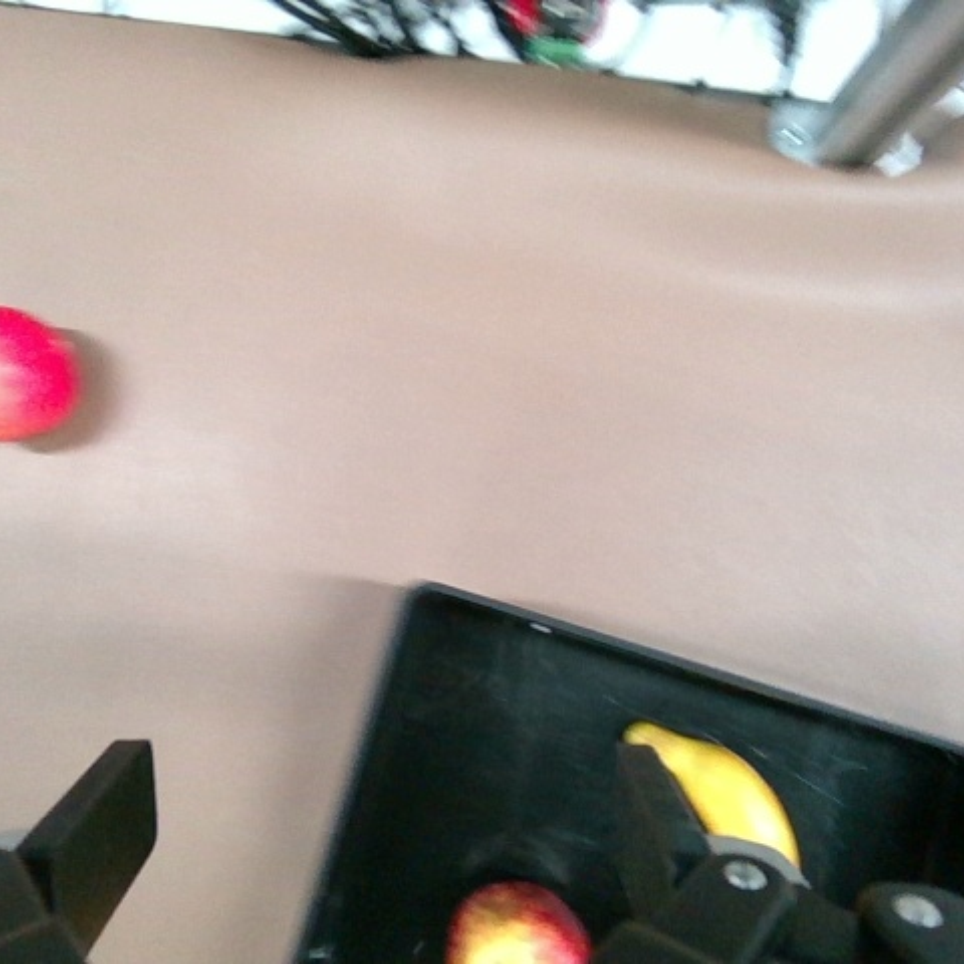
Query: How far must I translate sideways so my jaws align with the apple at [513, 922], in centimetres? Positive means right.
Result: +4.9
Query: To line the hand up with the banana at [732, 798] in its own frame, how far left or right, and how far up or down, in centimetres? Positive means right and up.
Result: +16.1, -11.2
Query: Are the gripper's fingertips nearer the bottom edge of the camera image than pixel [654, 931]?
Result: no
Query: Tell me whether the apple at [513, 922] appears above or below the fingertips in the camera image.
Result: below
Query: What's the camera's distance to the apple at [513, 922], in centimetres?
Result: 37.0
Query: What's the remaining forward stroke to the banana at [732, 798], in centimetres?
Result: 21.7
